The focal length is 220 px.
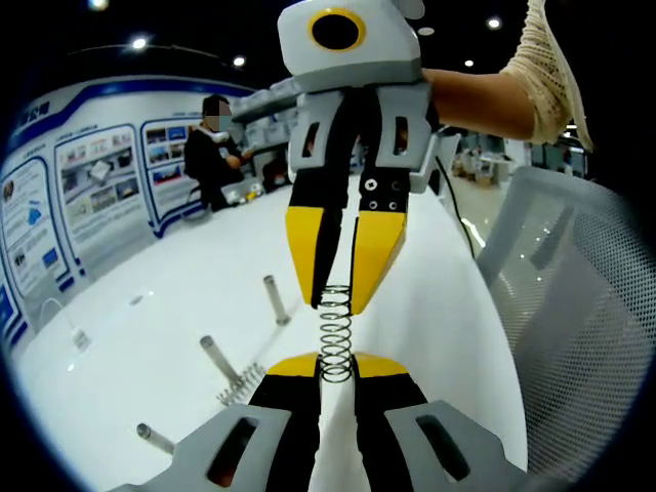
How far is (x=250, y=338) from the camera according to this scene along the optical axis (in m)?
0.211

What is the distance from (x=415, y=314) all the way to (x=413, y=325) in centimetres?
1.7

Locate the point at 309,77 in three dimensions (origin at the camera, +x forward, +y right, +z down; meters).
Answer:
(0.097, -0.013, -0.102)

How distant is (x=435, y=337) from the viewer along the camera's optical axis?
0.574 ft

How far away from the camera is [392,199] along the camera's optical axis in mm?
87

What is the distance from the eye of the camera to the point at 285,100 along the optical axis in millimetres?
2122

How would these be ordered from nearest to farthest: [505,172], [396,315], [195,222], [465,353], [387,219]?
[387,219] < [465,353] < [396,315] < [195,222] < [505,172]

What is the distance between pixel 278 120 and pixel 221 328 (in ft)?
10.708

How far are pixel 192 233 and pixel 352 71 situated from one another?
2.935 feet

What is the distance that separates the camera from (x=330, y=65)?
8.5 centimetres

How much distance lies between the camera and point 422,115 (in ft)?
0.290

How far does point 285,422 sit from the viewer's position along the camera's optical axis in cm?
5.0

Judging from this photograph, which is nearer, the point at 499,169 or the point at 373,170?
the point at 373,170

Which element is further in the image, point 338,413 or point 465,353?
point 465,353

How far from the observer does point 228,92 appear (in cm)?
224.0

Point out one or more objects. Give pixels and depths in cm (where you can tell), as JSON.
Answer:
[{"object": "pins", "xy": [275, 298], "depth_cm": 21.4}, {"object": "spring", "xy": [334, 332]}]

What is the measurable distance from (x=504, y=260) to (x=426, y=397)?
227 mm

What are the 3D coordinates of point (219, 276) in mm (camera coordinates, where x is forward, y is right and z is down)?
(363, -206, 46)
